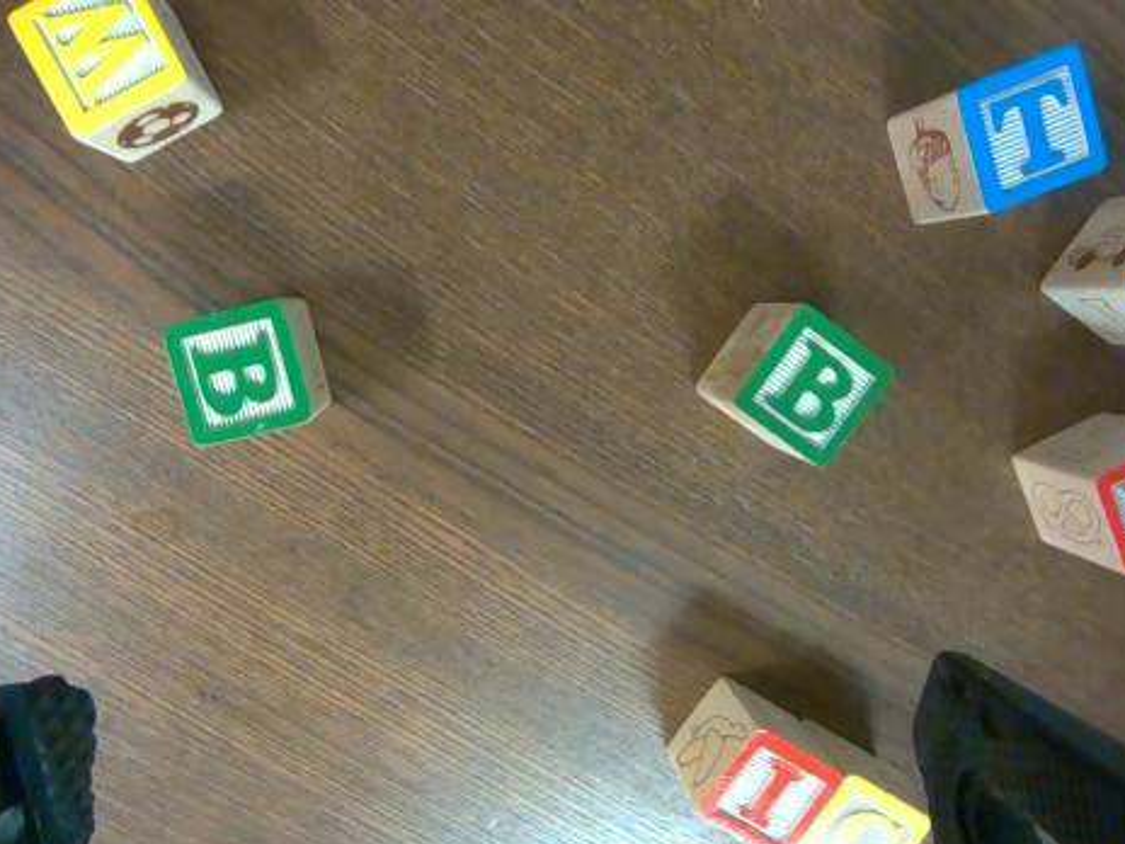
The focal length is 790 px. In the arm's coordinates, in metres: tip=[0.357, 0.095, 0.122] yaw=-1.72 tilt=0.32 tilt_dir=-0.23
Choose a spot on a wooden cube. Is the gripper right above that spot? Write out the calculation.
Wooden cube: pixel (1118, 476)
Where the gripper would land: (464, 493)
Error right in the image ~ 0.166 m
Error up in the image ~ 0.012 m
Image right, in the arm's axes = (cos(yaw), sin(yaw)) = (cos(-1.72), sin(-1.72)) = (-0.149, -0.989)
Image up, in the arm's axes = (-sin(yaw), cos(yaw)) = (0.989, -0.149)
Move = error right * image right + error up * image up = 0.166 * (-0.149, -0.989) + 0.012 * (0.989, -0.149) = (-0.013, -0.166) m
Target = tip + move = (0.357, 0.095) + (-0.013, -0.166) = (0.344, -0.071) m
Length of the move = sqrt((-0.013)**2 + (-0.166)**2) = 0.167 m
Lined up (within 0.02 m)? 0.167 >= 0.02, so no
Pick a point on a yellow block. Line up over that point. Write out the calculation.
Yellow block: pixel (864, 835)
Where the gripper would land: (464, 493)
Error right in the image ~ 0.109 m
Error up in the image ~ -0.089 m
Image right, in the arm's axes = (cos(yaw), sin(yaw)) = (cos(-1.72), sin(-1.72)) = (-0.149, -0.989)
Image up, in the arm's axes = (-sin(yaw), cos(yaw)) = (0.989, -0.149)
Move = error right * image right + error up * image up = 0.109 * (-0.149, -0.989) + (-0.089) * (0.989, -0.149) = (-0.104, -0.095) m
Target = tip + move = (0.357, 0.095) + (-0.104, -0.095) = (0.253, 0.000) m
Length of the move = sqrt((-0.104)**2 + (-0.095)**2) = 0.141 m
Lined up already (within 0.02 m)? 0.141 >= 0.02, so no
